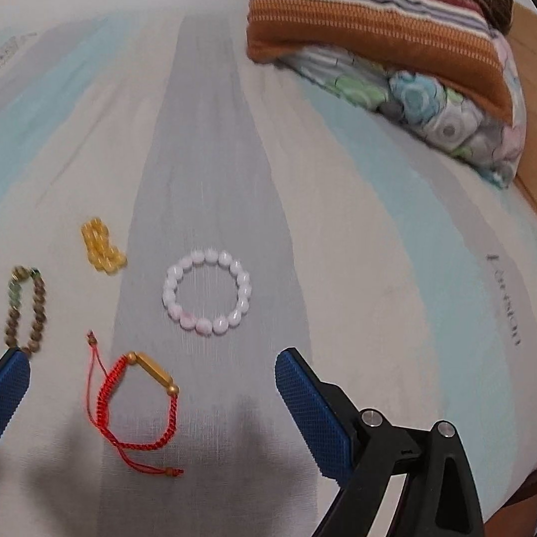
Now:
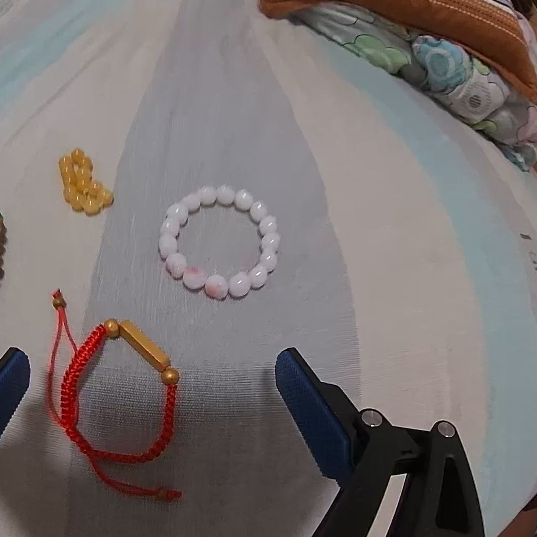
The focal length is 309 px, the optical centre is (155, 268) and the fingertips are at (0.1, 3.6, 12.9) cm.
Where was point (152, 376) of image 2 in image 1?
[161, 390]
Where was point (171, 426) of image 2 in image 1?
[174, 423]
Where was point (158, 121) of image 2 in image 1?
[159, 189]
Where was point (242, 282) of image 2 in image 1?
[222, 322]
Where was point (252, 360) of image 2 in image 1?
[231, 378]
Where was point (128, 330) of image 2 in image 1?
[143, 359]
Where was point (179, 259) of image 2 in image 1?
[177, 307]
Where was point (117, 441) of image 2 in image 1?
[136, 435]
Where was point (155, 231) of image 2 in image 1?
[159, 286]
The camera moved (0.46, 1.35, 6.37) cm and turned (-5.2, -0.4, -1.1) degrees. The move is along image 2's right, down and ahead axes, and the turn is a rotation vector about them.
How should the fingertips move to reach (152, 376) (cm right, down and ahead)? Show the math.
In image 1: (161, 390)
Lens distortion: too large to triangulate
Estimated depth ≈ 13.5 cm
Right of the camera ≈ -0.1 cm
Down from the camera ≈ 4.9 cm
Offset = (right, down, depth) - fingertips = (-0.1, 4.9, 13.5) - (0.1, 3.6, 12.9) = (-0.2, 1.3, 0.6) cm
Between the fingers? maybe
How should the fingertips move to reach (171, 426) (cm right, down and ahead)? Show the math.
In image 1: (174, 423)
Lens distortion: too large to triangulate
Estimated depth ≈ 12.1 cm
Right of the camera ≈ 0.7 cm
Down from the camera ≈ 6.8 cm
Offset = (right, down, depth) - fingertips = (0.7, 6.8, 12.1) - (0.1, 3.6, 12.9) = (0.6, 3.2, -0.8) cm
Between the fingers? no
